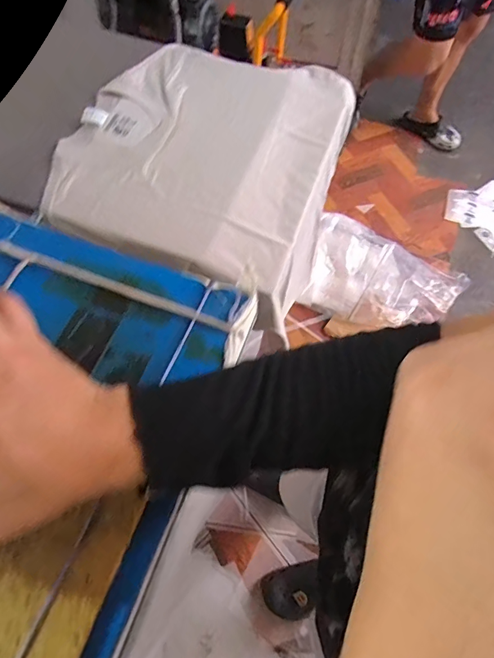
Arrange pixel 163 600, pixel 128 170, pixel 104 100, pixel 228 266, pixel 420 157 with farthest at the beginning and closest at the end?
pixel 420 157 > pixel 163 600 > pixel 104 100 > pixel 128 170 > pixel 228 266

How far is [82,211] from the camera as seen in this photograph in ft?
1.90

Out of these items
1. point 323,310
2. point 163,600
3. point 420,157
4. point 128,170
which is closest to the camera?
point 128,170

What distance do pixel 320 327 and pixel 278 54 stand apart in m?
0.85

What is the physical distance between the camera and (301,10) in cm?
134.8

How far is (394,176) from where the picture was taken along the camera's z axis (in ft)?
6.19

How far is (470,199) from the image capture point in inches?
72.45

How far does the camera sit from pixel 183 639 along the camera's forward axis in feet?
3.68

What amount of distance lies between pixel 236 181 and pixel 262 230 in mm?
89

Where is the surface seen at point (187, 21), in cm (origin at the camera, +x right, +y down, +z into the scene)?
(-14.8, -76.9, 105.1)

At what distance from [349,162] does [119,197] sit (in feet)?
5.31

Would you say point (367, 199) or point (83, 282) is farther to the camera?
point (367, 199)

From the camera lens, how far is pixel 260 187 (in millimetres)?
609

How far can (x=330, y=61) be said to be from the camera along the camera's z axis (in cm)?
145.1

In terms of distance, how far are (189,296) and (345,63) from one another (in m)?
1.47

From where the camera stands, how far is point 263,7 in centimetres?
140.4

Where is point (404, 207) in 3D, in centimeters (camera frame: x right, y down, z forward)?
(68.6, -52.9, 182.5)

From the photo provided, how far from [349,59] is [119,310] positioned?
4.960ft

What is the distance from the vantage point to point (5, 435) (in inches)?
7.90

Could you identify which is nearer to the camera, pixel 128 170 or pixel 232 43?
pixel 128 170

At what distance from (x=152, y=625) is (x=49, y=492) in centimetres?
116.5

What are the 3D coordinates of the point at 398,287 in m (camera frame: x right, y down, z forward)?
(0.526, -0.146, 1.463)

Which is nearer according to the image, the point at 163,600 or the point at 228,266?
the point at 228,266
